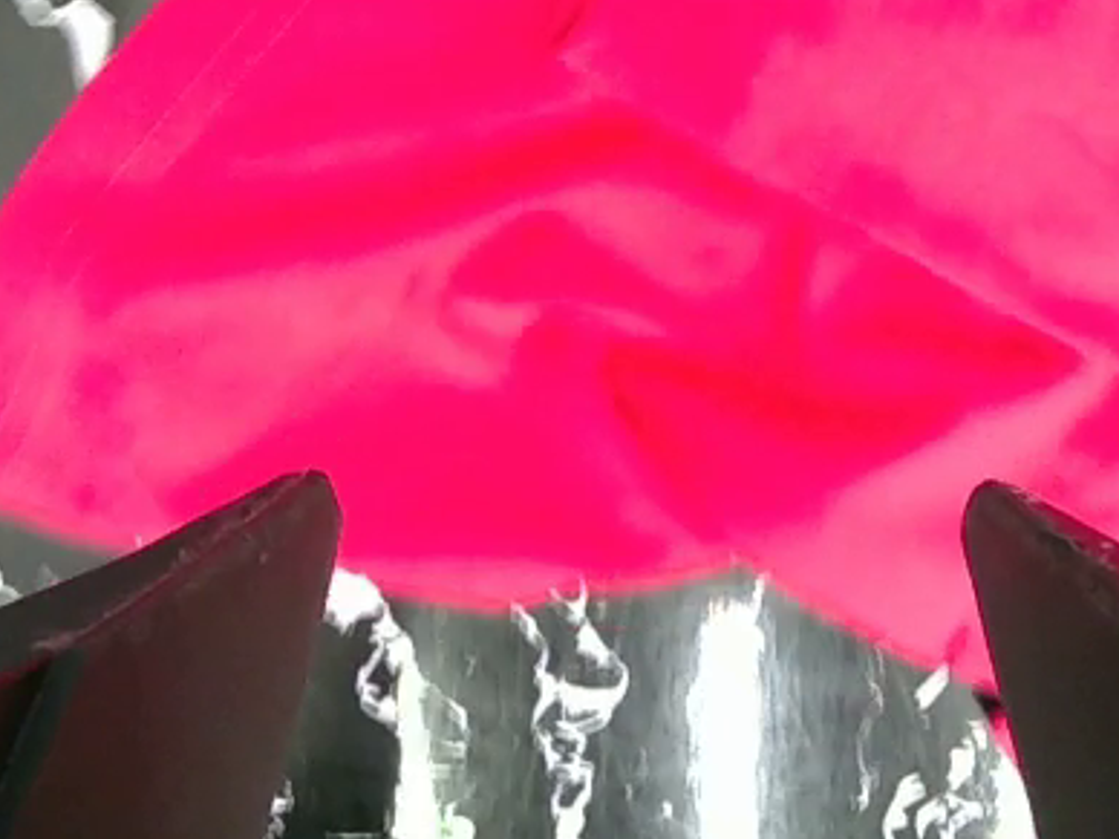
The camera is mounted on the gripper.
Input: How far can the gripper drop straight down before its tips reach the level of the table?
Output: 119 mm
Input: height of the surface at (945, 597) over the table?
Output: 24 mm
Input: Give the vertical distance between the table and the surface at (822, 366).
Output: 17 mm
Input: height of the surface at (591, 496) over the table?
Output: 16 mm
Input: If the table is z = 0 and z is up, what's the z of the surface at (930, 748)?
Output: 0 mm
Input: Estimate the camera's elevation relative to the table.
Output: 242 mm
